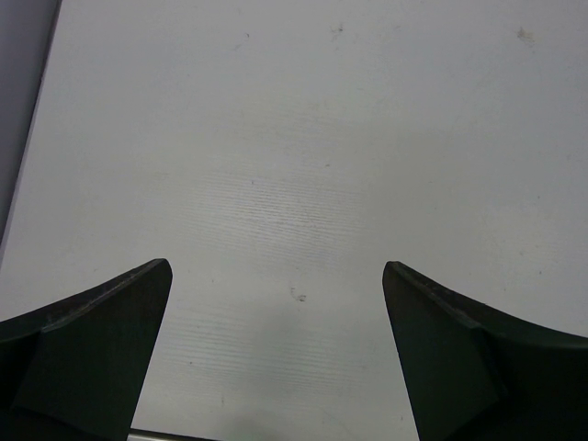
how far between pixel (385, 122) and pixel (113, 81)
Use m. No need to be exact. 0.27 meters
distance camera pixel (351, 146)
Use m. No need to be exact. 0.35 meters
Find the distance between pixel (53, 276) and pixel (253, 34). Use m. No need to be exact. 0.31 meters
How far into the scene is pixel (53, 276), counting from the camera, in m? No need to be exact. 0.33 meters
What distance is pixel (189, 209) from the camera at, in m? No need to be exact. 0.34 meters
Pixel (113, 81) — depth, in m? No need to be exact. 0.35 meters
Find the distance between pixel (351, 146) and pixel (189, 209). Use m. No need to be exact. 0.17 meters
